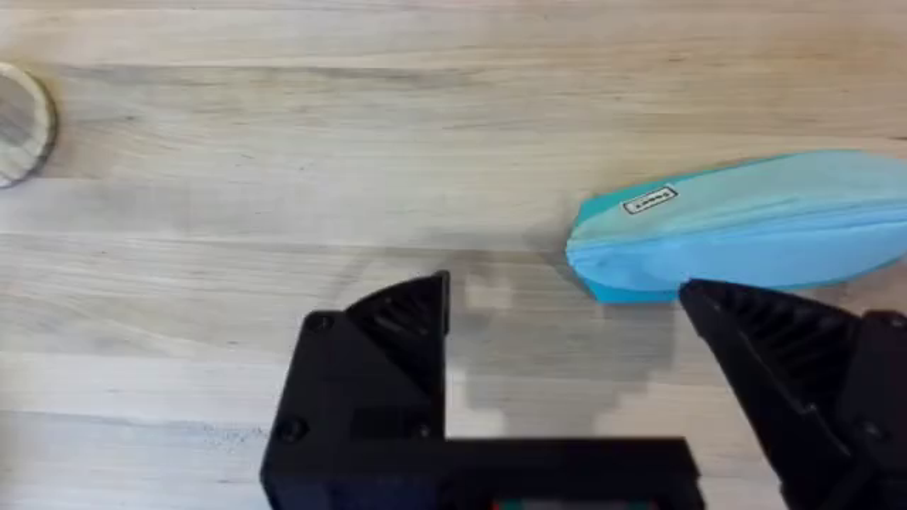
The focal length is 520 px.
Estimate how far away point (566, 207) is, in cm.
38.8
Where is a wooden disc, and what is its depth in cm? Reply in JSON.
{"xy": [21, 126], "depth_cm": 41.6}
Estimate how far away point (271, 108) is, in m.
0.412
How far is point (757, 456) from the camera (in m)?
0.361
